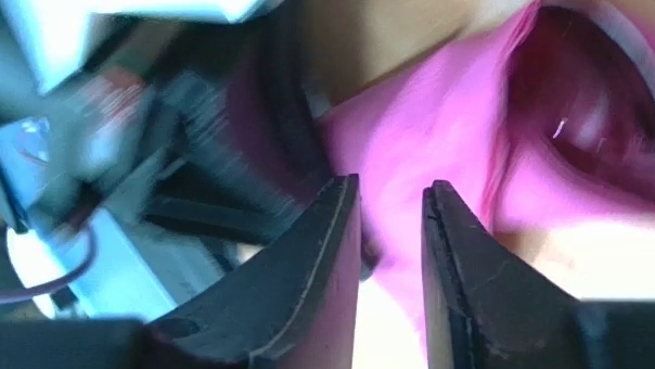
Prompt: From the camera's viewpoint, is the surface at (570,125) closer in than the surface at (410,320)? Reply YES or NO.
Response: YES.

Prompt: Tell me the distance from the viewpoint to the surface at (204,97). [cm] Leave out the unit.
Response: 15.5

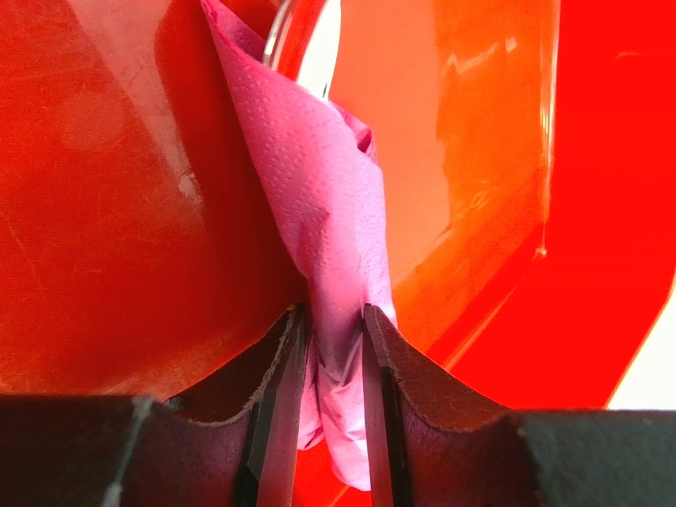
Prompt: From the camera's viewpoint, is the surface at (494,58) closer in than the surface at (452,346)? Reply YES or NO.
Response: YES.

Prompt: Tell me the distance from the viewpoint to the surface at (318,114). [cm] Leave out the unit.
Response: 10.9

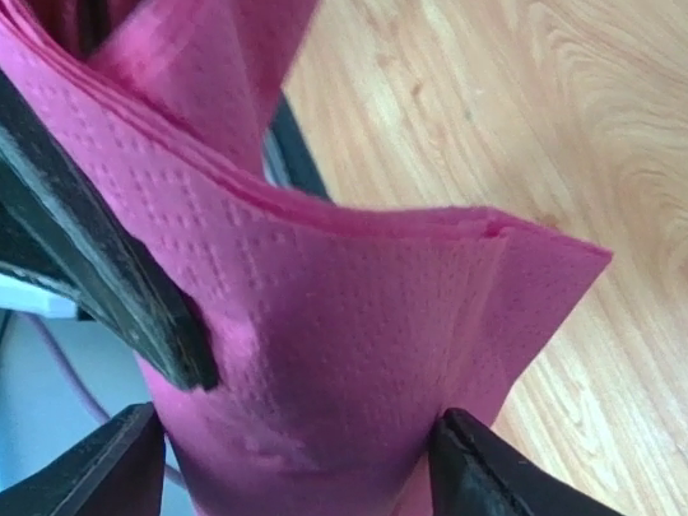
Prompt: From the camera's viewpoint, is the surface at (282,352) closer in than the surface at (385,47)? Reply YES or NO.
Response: YES.

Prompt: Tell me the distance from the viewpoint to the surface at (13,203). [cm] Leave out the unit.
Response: 12.5

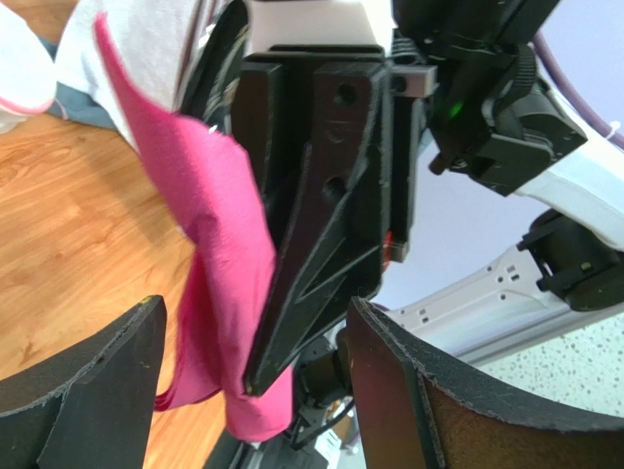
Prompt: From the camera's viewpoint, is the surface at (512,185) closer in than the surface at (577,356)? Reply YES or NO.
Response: YES.

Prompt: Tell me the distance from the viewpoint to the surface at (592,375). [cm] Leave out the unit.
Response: 243.3

